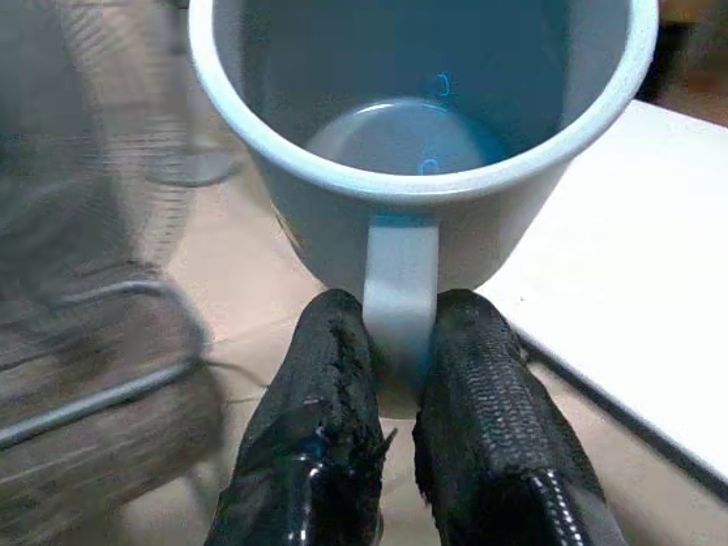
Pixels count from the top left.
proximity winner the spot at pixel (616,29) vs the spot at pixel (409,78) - The spot at pixel (616,29).
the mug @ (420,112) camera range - 16cm.
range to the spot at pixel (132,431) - 59cm.
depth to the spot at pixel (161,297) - 73cm.
